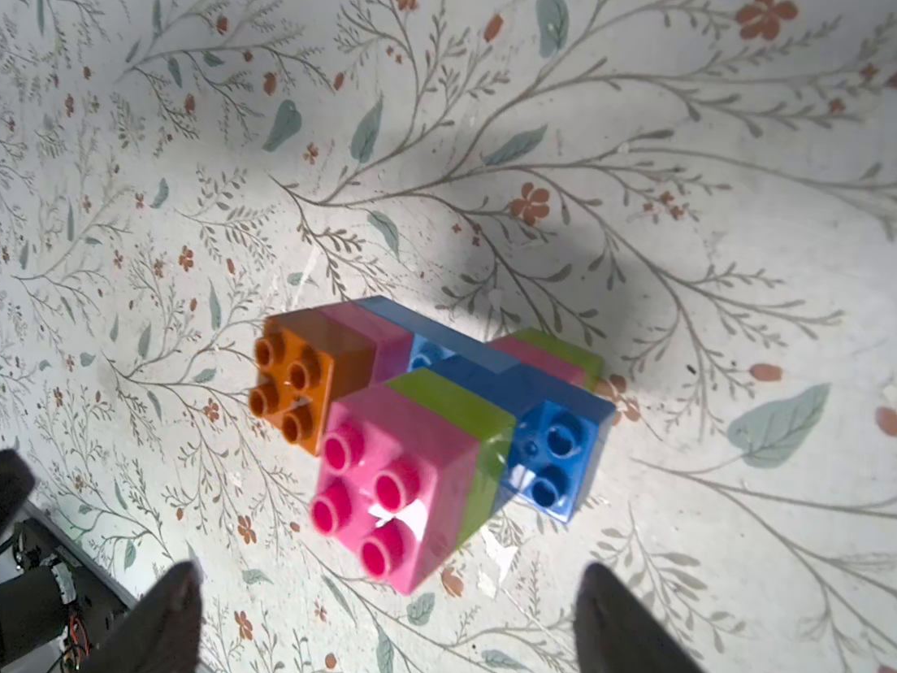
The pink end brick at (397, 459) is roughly 3.5 cm across.
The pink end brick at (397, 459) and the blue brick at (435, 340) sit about 6.5 cm from each other.
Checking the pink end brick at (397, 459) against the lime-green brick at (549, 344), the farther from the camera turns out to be the lime-green brick.
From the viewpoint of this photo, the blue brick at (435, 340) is 17.9 cm away.
